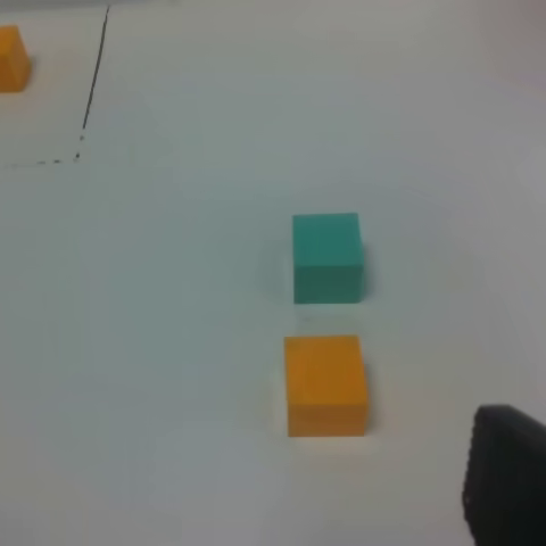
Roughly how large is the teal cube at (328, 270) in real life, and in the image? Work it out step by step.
True span ≈ 5.3 cm
Opposite edges: (327, 214), (330, 302)
Apparent span = sqrt((330 - 327)^2 + (302 - 214)^2) = 88 px
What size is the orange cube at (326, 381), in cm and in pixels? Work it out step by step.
True span ≈ 5.1 cm
Opposite edges: (324, 337), (329, 436)
Apparent span = sqrt((329 - 324)^2 + (436 - 337)^2) = 99 px
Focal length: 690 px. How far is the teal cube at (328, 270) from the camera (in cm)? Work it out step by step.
Depth = focal length * true span / apparent span = 690 * 5.3 / 88 = 41.6 cm
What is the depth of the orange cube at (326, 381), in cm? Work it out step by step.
Depth = focal length * true span / apparent span = 690 * 5.1 / 99 = 35.5 cm
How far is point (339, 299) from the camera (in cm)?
41.3
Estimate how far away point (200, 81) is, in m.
0.561
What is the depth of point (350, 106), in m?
0.523
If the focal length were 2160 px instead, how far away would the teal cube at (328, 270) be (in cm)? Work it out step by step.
Depth = focal length * true span / apparent span = 2160 * 5.3 / 88 = 130.1 cm
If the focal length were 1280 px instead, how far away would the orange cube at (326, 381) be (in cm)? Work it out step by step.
Depth = focal length * true span / apparent span = 1280 * 5.1 / 99 = 65.9 cm
